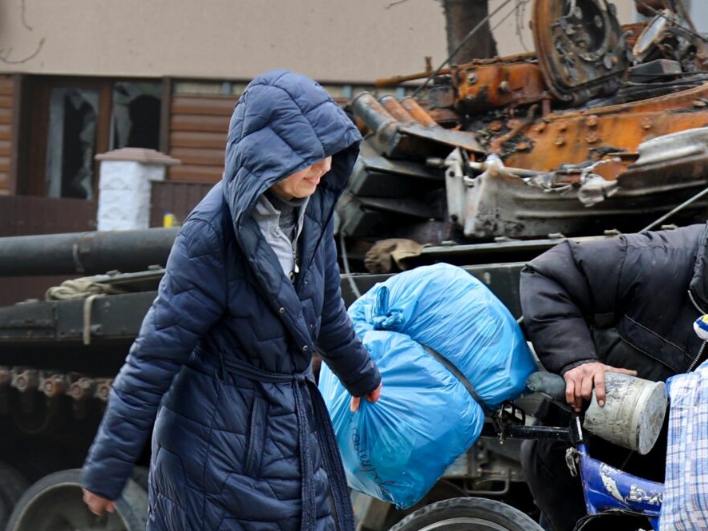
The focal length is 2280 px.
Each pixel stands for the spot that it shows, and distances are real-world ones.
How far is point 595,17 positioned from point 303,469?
180 inches

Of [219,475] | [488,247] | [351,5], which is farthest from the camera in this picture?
[351,5]

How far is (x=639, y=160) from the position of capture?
8.54 meters

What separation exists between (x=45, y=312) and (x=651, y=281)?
16.9ft

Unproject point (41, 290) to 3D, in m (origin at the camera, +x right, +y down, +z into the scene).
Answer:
(-2.33, 0.19, 17.49)

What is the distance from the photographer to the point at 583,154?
29.7 ft

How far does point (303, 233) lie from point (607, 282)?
0.82 metres

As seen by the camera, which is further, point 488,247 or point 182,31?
point 182,31

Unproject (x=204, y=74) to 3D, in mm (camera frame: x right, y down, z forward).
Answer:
(-1226, -1578, 19220)

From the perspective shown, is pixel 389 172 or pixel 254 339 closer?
pixel 254 339

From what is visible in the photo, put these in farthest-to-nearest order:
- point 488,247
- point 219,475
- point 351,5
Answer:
point 351,5 → point 488,247 → point 219,475

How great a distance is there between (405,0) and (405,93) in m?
7.96

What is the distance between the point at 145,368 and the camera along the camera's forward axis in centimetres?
529

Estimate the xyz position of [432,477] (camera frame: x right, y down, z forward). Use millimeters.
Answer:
(200, 545, 5868)

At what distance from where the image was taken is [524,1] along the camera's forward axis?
16.8 metres

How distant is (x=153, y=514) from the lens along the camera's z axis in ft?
17.9

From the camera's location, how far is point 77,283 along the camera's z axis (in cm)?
1050

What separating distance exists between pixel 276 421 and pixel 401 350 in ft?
2.51

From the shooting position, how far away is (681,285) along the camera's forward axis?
5774mm

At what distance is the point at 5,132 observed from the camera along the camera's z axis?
19.9 metres

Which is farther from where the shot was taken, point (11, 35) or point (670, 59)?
point (11, 35)

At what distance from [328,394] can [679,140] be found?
2862mm

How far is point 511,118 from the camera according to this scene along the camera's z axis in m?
9.58
